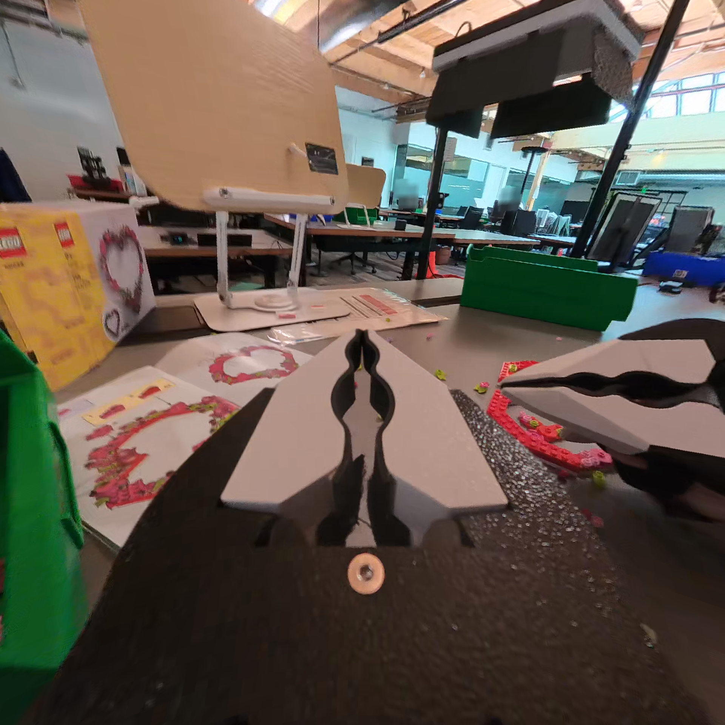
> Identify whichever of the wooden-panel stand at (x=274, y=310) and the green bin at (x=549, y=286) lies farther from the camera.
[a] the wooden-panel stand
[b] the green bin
[b]
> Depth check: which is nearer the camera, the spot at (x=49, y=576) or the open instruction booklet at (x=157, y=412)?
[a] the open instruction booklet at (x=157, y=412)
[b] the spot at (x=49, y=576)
[b]
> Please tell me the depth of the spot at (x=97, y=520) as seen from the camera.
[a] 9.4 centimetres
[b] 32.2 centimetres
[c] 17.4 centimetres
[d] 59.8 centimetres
[c]
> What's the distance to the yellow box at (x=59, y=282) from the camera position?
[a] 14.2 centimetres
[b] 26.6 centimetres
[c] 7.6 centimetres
[b]
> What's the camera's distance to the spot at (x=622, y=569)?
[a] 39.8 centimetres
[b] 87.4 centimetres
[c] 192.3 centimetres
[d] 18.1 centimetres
[d]
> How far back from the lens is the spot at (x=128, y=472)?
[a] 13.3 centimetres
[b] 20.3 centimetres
[b]
